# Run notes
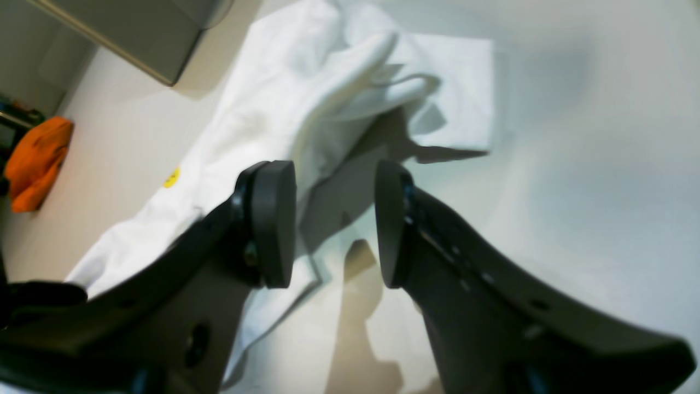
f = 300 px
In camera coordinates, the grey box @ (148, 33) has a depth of 39.1 centimetres.
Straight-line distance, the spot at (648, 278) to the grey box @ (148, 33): 53.1 centimetres.
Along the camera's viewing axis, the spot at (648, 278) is 11.9 centimetres out.
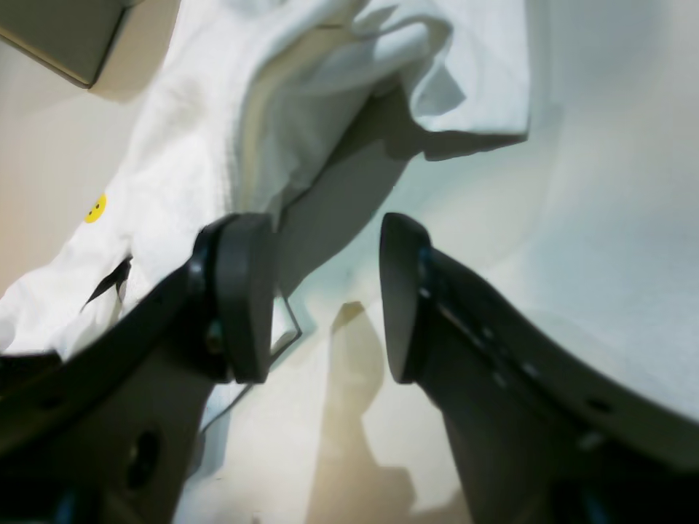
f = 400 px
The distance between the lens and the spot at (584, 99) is 15.1 centimetres.
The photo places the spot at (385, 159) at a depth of 19.1 centimetres.
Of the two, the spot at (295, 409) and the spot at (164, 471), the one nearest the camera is the spot at (164, 471).
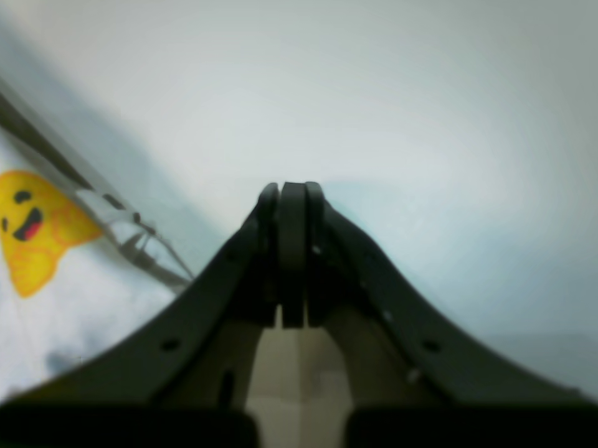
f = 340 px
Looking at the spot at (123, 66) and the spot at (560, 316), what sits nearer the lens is the spot at (560, 316).
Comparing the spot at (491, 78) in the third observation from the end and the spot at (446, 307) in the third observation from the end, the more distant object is the spot at (491, 78) in the third observation from the end.
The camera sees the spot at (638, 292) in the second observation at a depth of 12.7 centimetres.
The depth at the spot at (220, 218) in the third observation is 15.9 centimetres.
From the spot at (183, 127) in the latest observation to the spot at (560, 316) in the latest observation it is 18.7 centimetres.
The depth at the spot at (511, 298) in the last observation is 14.1 centimetres.
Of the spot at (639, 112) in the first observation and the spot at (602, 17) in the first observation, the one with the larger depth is the spot at (602, 17) in the first observation.
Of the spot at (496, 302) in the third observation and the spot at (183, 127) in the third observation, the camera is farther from the spot at (183, 127) in the third observation.
